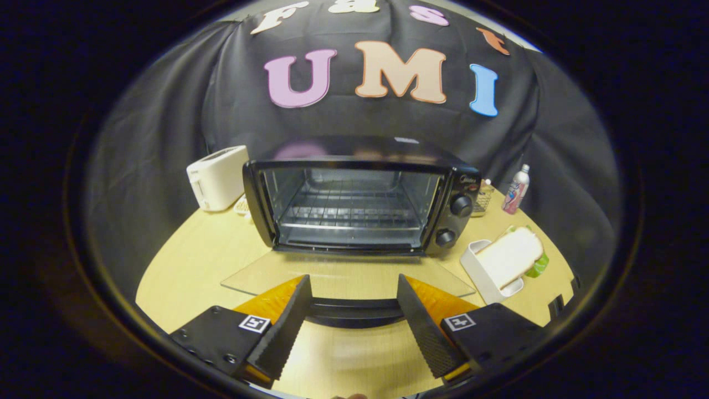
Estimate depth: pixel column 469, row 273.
0.262 m.

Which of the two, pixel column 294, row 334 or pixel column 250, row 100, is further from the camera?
Pixel column 250, row 100.

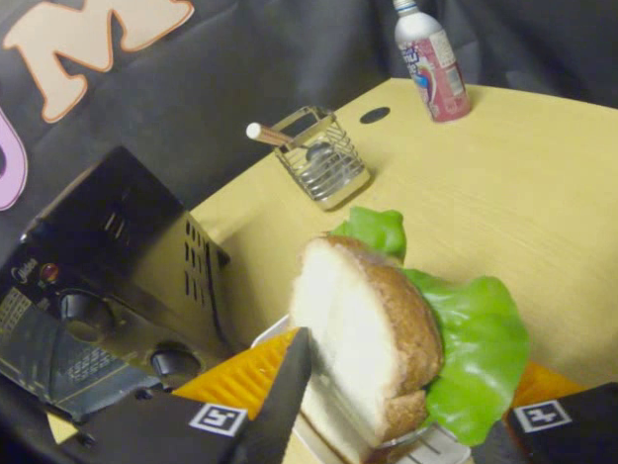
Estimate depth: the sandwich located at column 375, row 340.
0.087 m.

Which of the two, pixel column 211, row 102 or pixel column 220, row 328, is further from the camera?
Pixel column 211, row 102.

